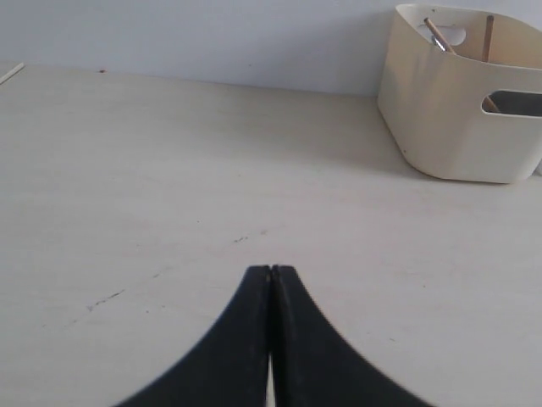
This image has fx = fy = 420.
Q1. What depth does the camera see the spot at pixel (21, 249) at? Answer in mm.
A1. ~353 millimetres

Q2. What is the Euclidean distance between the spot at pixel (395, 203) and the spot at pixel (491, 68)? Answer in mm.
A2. ~158 millimetres

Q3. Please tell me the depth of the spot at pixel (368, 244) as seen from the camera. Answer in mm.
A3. ~391 millimetres

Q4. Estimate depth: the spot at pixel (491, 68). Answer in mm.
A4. ~400 millimetres

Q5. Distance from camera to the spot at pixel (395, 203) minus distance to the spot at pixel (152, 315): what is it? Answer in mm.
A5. ~137 millimetres

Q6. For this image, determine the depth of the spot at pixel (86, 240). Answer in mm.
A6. ~367 millimetres

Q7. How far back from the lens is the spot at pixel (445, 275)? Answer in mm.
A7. ~369 millimetres

